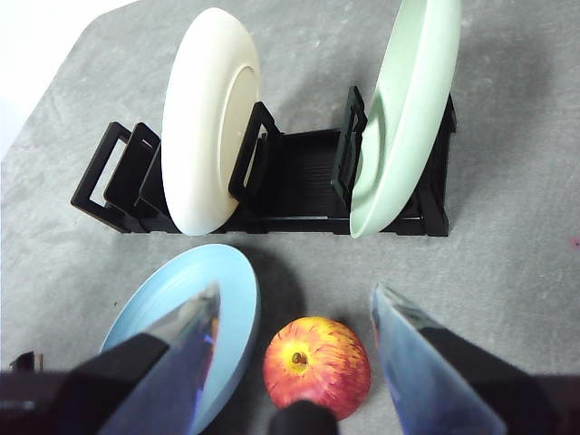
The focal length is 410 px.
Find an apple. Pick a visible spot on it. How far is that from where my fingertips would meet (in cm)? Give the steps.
Where the fingertips would meet: pixel (296, 295), depth ≈ 13.4 cm
Apple: pixel (314, 360), depth ≈ 26.8 cm
Forward = object depth - fingertip depth = 26.8 - 13.4 = 13.4 cm
Right of the fingertips ≈ 1.2 cm
Down from the fingertips ≈ 6.9 cm
Total distance = √(forward² + right² + down²) = √(13.4² + 1.2² + 6.9²) = 15.1 cm
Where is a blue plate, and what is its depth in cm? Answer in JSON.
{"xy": [206, 265], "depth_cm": 41.6}
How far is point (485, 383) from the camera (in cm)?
7.3
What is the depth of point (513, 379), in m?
0.07
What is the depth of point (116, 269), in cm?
50.0
